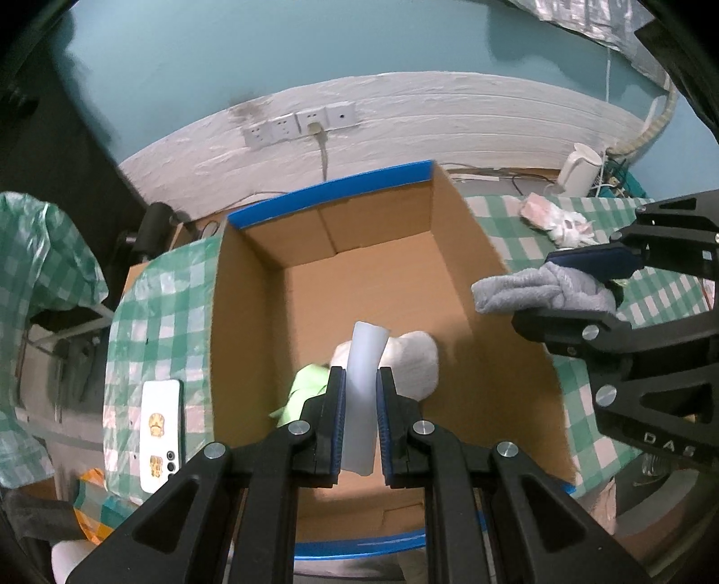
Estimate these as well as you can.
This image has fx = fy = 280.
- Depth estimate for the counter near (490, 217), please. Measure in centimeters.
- Approx. 32.8 centimeters
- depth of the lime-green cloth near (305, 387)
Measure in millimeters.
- Approx. 239 millimeters
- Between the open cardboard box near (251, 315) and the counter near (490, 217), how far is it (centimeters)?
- Approx. 32.2 centimeters
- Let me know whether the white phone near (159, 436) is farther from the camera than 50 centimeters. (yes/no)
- No
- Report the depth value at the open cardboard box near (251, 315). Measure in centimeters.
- Approx. 27.1 centimeters
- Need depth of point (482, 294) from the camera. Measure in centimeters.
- Approx. 12.0 centimeters
